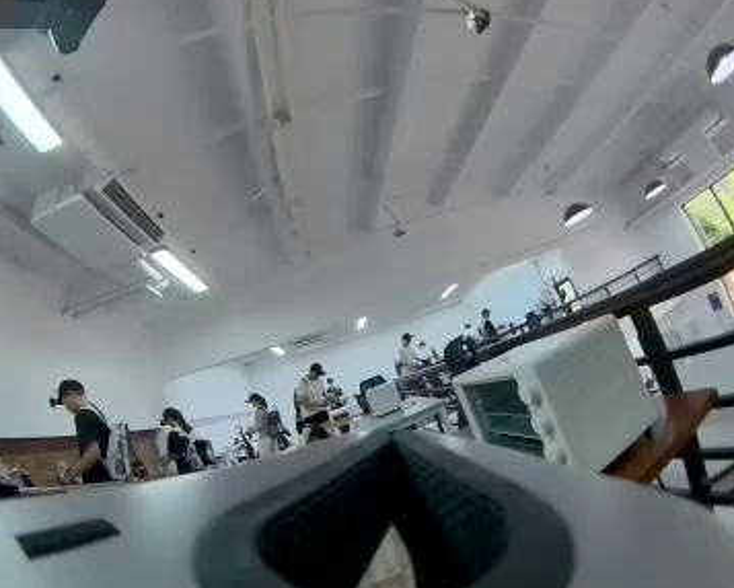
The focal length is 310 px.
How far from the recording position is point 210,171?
9.465 ft

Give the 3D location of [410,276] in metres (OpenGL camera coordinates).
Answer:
(0.737, 0.298, -5.246)

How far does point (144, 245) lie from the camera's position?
8.567ft

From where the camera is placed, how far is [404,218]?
5.338 m

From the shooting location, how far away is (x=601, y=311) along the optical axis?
33.35 inches

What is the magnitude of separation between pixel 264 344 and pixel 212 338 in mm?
866

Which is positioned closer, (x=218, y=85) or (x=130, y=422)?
(x=218, y=85)

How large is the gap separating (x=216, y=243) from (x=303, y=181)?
1465 millimetres

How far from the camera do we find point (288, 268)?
5162 mm

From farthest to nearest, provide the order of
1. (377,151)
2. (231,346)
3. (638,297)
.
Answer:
(231,346) → (377,151) → (638,297)

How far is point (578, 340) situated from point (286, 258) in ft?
16.157

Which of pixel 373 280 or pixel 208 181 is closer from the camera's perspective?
pixel 208 181

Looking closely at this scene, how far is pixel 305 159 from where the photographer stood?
3350mm

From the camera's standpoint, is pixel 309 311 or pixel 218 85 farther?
pixel 309 311

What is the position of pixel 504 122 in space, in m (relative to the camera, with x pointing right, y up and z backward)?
(1.906, 2.405, -3.715)

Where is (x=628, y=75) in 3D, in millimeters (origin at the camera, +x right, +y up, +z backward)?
(3654, 3087, -2899)

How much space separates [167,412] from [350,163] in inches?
149.18

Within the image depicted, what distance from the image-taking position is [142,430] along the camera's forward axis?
12.204 feet

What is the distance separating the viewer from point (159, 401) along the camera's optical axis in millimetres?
4306

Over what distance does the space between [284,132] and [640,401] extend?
10.258 ft

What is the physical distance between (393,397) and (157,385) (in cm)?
395.9

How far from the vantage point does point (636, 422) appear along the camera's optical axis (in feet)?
1.548

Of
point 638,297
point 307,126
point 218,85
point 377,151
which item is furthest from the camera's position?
point 377,151
